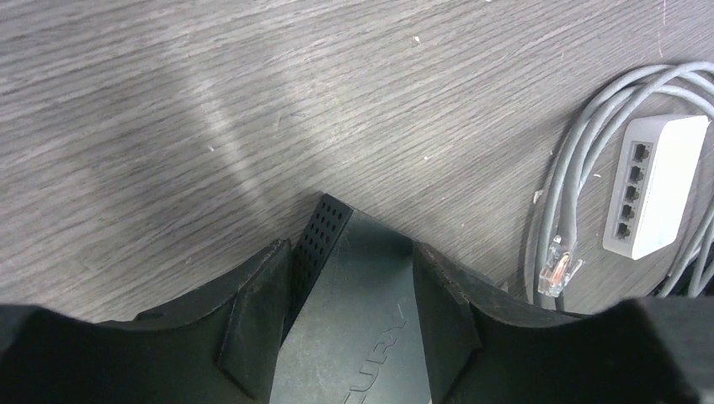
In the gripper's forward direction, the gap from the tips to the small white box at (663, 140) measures 106 mm.
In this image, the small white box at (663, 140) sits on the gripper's right.
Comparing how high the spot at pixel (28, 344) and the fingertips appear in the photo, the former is lower.
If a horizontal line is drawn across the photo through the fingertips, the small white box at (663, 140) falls above it.
